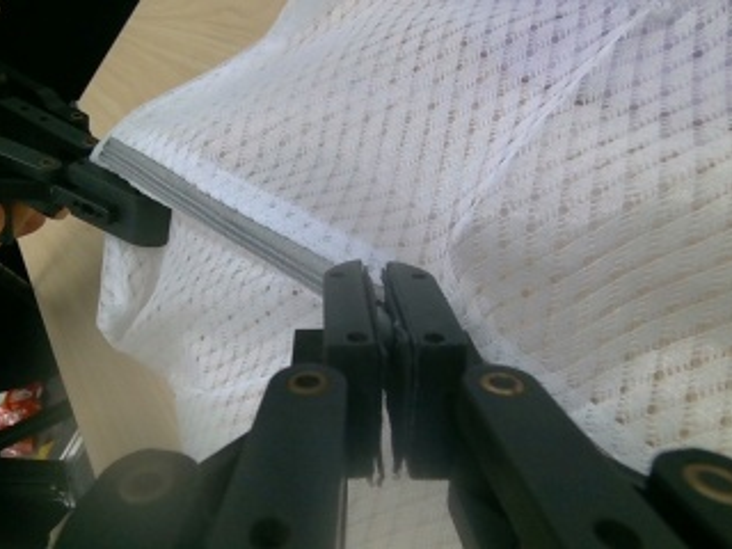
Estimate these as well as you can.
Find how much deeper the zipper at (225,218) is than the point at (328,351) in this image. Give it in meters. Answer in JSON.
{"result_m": 0.077}
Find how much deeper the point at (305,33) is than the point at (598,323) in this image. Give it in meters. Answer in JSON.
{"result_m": 0.082}
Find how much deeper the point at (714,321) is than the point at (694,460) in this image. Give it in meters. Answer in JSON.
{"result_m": 0.060}
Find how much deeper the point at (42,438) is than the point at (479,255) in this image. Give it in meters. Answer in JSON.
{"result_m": 1.358}
